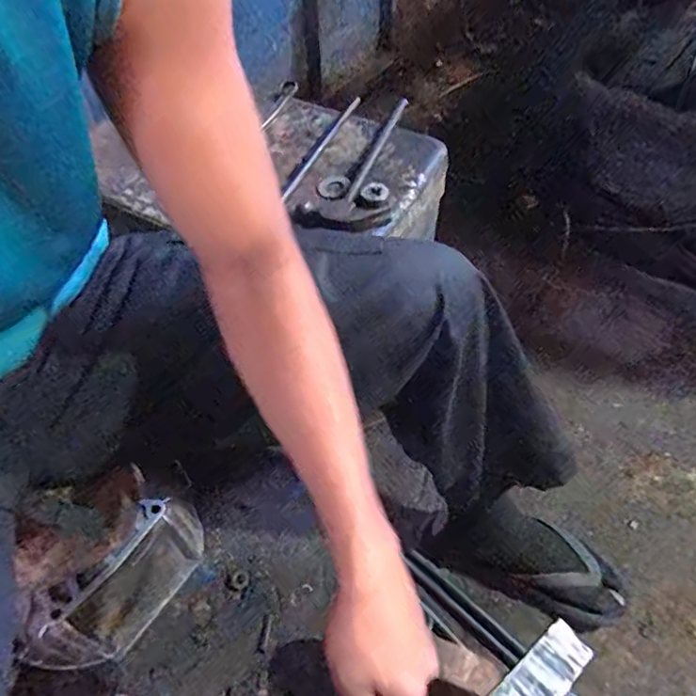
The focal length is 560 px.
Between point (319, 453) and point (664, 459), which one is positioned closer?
point (319, 453)

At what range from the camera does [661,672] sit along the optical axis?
0.73 m

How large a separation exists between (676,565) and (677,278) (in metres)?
0.57

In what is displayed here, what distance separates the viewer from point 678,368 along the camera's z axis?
3.296ft

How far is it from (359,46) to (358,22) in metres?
0.06

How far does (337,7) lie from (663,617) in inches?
53.60

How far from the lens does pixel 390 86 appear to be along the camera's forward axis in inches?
64.97

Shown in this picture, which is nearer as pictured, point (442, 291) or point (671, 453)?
point (442, 291)

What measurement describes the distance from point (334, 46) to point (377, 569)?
1.30 m

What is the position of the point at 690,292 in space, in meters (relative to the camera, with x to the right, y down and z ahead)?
(0.666, -0.107, 1.089)

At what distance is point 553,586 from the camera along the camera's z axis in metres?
0.75

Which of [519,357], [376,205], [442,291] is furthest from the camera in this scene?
[376,205]

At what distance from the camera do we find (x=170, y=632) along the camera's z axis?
2.535 feet

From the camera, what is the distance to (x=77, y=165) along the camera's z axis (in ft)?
0.89

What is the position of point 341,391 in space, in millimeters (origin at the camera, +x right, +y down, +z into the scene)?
(-4, 32, 408)

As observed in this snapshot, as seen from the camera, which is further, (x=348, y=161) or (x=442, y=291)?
(x=348, y=161)

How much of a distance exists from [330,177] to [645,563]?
2.325ft

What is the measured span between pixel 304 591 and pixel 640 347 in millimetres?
736

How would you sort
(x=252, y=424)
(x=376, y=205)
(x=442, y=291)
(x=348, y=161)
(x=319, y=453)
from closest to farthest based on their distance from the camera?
1. (x=319, y=453)
2. (x=442, y=291)
3. (x=376, y=205)
4. (x=348, y=161)
5. (x=252, y=424)

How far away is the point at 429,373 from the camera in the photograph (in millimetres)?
536

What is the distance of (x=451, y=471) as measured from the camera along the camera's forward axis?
25.56 inches

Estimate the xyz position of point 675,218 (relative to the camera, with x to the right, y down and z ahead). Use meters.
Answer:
(0.669, -0.264, 1.144)

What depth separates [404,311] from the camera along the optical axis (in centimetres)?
49.3
